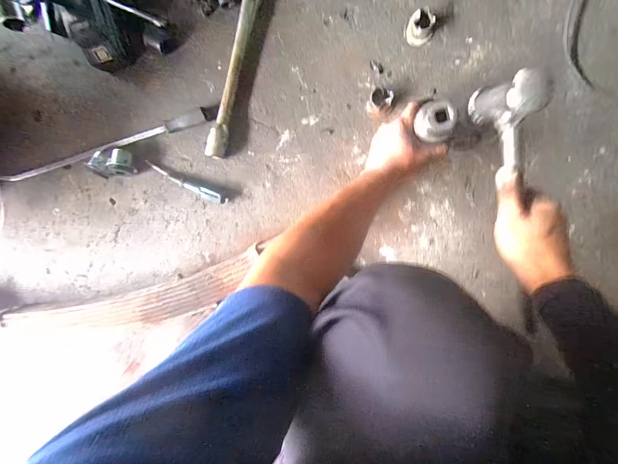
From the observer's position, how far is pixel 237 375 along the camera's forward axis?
7.83 inches

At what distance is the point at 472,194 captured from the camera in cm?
57.6

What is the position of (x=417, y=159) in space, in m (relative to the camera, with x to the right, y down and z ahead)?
(0.177, -0.117, 0.467)

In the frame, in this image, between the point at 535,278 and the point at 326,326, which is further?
the point at 535,278

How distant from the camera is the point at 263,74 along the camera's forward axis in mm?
594

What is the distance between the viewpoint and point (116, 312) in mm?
641

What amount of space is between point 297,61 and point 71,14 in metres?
0.43

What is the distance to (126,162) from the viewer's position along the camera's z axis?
619mm

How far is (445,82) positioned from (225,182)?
0.49 m

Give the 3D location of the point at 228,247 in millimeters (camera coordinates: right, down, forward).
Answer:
(-181, 35, 640)

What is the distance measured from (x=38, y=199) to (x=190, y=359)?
790mm

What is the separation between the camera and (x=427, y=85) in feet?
1.86

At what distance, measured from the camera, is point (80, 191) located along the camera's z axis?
0.67 metres

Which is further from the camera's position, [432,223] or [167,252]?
[167,252]

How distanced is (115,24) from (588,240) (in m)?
1.03

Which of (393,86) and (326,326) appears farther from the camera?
(393,86)

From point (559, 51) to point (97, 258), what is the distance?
1.06 meters

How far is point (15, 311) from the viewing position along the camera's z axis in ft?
2.13

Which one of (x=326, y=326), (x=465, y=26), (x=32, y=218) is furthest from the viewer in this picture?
(x=32, y=218)

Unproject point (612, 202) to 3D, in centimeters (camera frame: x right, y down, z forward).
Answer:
(58.1, -5.7, 54.9)

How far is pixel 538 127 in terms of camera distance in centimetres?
54.7

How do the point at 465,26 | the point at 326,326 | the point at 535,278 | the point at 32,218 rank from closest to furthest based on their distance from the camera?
the point at 326,326, the point at 535,278, the point at 465,26, the point at 32,218

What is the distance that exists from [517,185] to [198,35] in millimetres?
664
